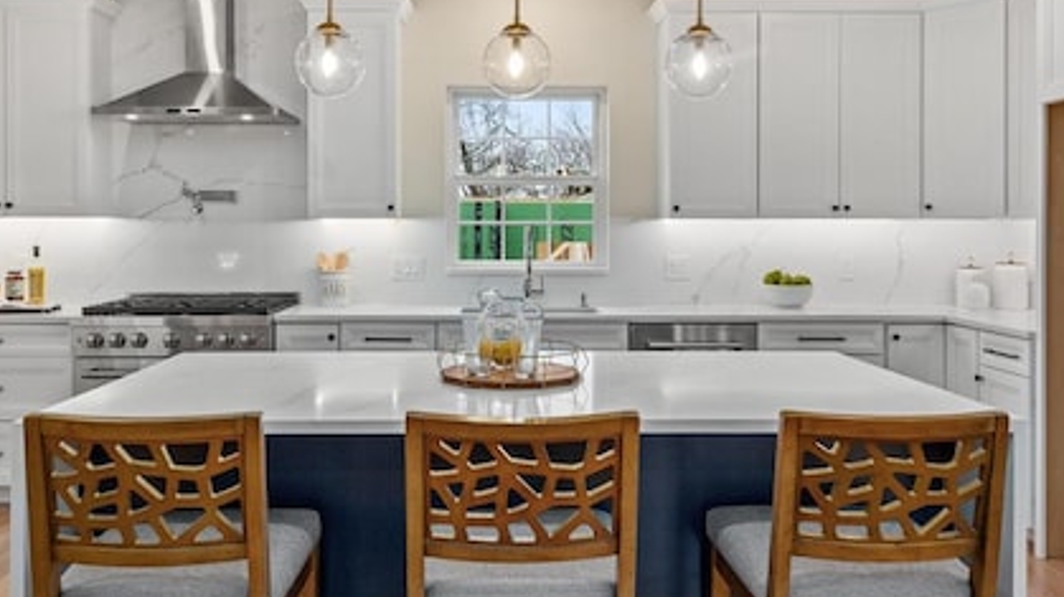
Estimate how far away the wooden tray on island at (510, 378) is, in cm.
270.1
